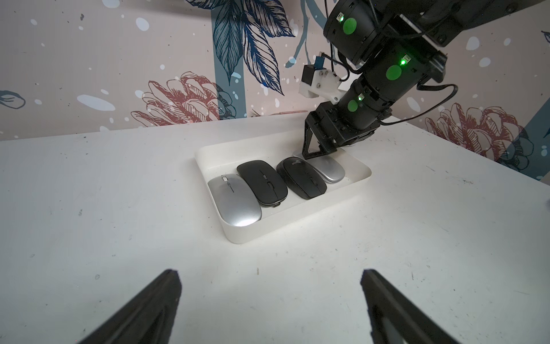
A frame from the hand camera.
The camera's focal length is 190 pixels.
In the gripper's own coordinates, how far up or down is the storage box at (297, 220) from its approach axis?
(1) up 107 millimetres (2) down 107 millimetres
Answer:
(2) down 107 millimetres
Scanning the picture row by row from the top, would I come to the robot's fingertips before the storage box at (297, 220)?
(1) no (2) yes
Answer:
(1) no
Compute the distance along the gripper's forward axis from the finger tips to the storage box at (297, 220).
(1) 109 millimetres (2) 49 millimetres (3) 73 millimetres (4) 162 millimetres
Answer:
(4) 162 millimetres
